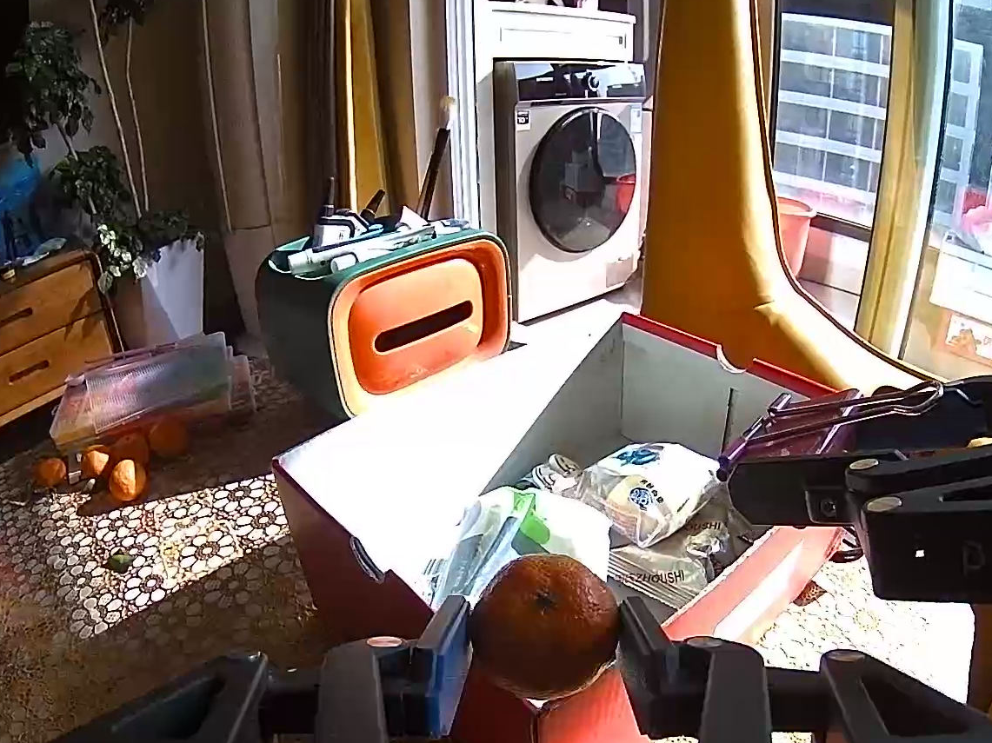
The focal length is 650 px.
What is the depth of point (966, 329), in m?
1.881
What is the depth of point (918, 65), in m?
0.768
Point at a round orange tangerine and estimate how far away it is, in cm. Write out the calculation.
Pixel: (545, 626)
Opposite edges: (488, 583), (601, 675)
Apparent span = √((601 - 488)² + (675 - 583)²) = 146 px
Real span ≈ 3.2 cm
Distance from the camera = focal length · real span / apparent span = 650 · 3.2 / 146 = 14.2 cm
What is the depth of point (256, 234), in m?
1.569
